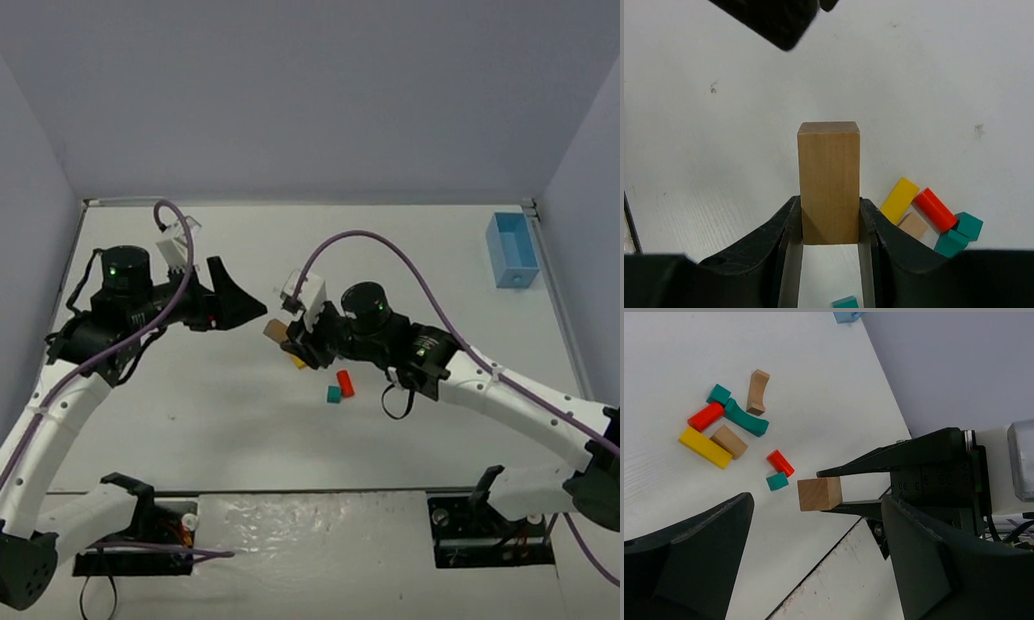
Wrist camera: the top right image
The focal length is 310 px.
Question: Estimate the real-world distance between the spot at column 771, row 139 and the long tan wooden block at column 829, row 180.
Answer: about 0.277 metres

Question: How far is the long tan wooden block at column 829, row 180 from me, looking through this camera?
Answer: about 0.122 metres

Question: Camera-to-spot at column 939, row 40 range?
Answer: about 0.452 metres

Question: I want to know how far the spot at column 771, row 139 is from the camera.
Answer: about 0.389 metres

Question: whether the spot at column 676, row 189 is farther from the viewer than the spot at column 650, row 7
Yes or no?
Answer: no

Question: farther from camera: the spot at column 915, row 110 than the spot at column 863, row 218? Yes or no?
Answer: yes

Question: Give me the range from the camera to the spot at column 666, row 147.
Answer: about 0.377 metres

